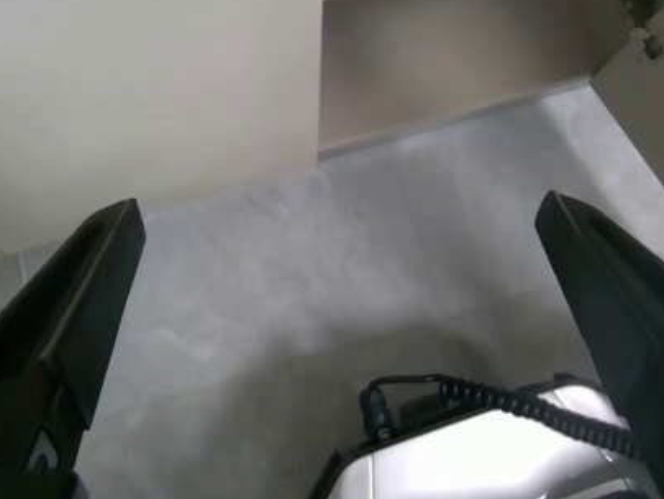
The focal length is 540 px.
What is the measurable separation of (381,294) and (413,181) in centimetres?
16.9

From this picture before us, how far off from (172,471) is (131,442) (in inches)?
2.55

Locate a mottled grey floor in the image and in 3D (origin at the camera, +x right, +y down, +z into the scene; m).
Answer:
[322,314], at (-0.015, 0.087, 0.727)

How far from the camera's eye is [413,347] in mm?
728

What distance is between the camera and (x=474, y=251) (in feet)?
2.48

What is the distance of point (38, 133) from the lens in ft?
1.32

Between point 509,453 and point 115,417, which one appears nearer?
point 509,453

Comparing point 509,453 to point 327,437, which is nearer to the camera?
point 509,453

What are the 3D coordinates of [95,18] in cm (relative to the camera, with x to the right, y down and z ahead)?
(-14.1, -13.7, 30.8)

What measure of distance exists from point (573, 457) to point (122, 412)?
52.3 centimetres

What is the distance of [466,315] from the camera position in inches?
29.14

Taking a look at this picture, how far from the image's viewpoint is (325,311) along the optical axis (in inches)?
28.67

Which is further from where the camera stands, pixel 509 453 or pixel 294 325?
pixel 294 325

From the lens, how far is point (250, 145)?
0.55 m

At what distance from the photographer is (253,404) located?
0.70 metres

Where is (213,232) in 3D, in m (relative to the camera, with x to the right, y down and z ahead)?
(-0.164, -0.024, 0.734)

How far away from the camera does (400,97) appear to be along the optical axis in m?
0.65

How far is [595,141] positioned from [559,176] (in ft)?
0.25
